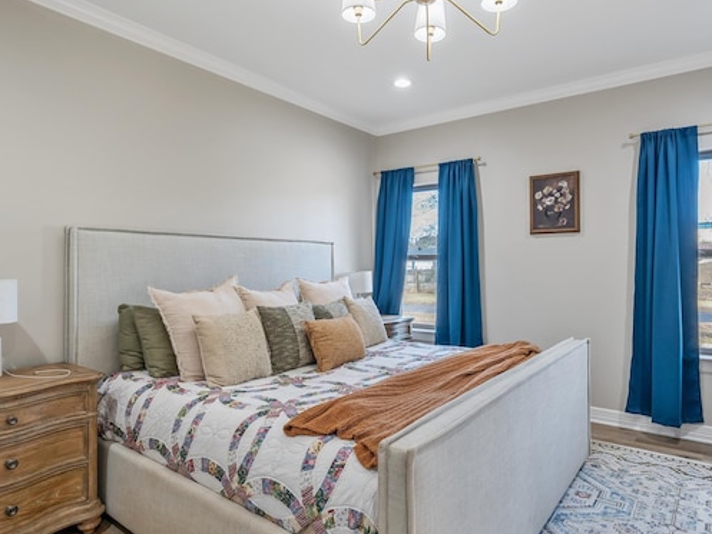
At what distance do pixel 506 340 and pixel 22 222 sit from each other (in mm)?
3660

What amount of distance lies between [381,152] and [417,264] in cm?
128

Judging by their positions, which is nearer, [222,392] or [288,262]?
[222,392]

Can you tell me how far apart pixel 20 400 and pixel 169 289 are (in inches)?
43.7

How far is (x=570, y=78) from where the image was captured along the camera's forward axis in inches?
144

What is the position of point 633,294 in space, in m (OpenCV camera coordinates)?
(2.15, 0.21, 3.51)

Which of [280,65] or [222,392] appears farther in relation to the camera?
[280,65]

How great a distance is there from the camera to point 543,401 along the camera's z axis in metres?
2.14

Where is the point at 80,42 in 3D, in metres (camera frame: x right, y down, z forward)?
(-1.58, -1.30, 2.73)

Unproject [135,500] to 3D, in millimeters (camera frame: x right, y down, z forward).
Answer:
(-1017, 1078, 2190)

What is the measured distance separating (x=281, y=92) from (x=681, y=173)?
314 cm

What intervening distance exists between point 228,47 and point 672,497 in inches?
152

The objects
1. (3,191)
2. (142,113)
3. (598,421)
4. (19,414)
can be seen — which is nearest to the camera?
(19,414)

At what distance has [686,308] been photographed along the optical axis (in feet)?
10.8

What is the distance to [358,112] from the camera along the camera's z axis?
4.54m

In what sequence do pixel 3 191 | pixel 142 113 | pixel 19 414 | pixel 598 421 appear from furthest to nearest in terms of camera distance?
pixel 598 421 → pixel 142 113 → pixel 3 191 → pixel 19 414

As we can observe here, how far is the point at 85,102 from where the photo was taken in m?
2.75

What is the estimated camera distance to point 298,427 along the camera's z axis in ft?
5.63

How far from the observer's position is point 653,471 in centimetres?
279

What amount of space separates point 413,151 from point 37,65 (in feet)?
10.5

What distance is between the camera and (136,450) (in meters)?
2.26

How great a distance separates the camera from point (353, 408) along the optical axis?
179 cm

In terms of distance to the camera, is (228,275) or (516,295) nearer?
(228,275)
